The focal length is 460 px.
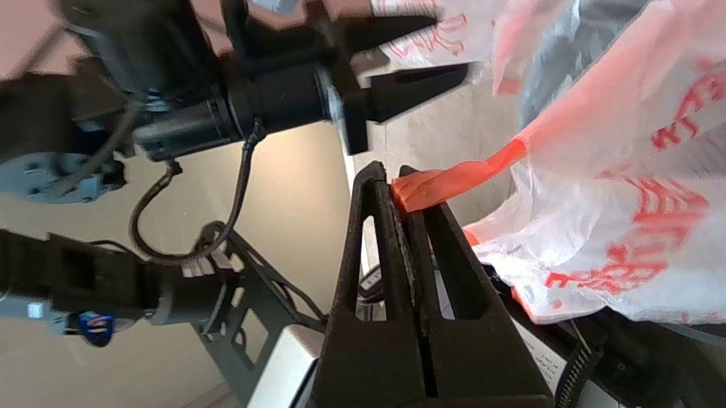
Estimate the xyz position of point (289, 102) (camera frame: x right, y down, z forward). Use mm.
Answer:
(-46, -64, 285)

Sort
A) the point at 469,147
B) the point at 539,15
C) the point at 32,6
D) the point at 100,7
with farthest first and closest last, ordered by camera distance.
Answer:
the point at 469,147, the point at 32,6, the point at 539,15, the point at 100,7

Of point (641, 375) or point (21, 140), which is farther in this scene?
point (641, 375)

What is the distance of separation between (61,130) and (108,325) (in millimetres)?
288

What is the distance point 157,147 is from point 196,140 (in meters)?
0.024

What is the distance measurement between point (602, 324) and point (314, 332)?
30.1cm

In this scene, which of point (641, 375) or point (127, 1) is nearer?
point (127, 1)

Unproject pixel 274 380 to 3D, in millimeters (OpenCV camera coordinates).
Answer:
(-98, 197, 504)

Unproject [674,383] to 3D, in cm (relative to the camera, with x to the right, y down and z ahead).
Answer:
(30.0, 17.4, 43.5)

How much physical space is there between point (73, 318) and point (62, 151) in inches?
9.96

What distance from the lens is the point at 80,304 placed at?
17.62 inches

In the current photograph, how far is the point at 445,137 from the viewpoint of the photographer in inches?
29.57

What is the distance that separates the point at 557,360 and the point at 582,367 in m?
0.025

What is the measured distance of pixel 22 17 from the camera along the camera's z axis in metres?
0.501

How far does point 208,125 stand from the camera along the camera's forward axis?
0.289 metres

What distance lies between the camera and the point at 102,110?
10.65 inches

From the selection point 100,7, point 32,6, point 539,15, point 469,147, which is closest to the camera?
point 100,7

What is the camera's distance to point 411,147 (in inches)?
32.30

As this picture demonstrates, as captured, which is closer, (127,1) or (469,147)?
(127,1)

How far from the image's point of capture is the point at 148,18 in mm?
215

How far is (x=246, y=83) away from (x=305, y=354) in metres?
0.304

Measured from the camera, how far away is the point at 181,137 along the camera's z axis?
287 millimetres

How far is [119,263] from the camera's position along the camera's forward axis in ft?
1.633
